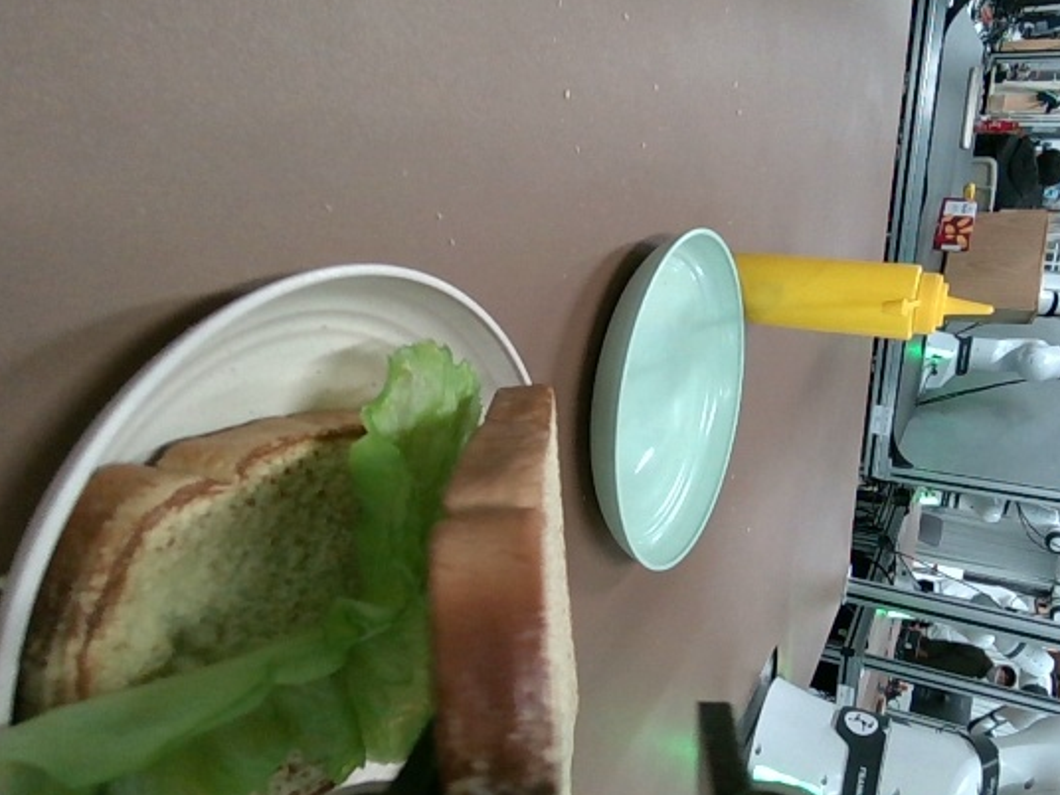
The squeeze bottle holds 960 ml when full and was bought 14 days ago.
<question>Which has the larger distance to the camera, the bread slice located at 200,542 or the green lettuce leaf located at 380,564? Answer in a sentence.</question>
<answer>That would be the green lettuce leaf.</answer>
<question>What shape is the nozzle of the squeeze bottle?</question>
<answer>A pointed cone</answer>
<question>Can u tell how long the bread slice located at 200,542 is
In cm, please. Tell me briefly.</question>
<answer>7.7 centimeters or so.</answer>
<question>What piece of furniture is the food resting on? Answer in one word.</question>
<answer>Table</answer>
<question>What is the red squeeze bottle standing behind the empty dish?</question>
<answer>The squeeze bottle is yellow, not red.</answer>
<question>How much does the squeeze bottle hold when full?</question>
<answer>The squeeze bottle holds 960 ml when full.</answer>
